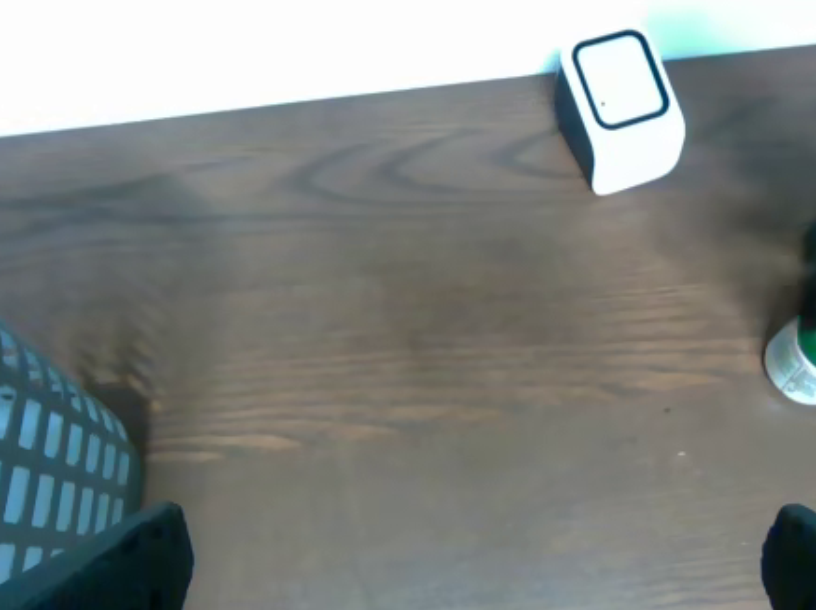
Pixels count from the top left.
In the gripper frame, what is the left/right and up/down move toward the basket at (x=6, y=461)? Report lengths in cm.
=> It's 22.4 cm left and 11.5 cm down in the gripper's frame.
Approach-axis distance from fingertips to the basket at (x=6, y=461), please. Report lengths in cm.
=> 15.8 cm ahead.
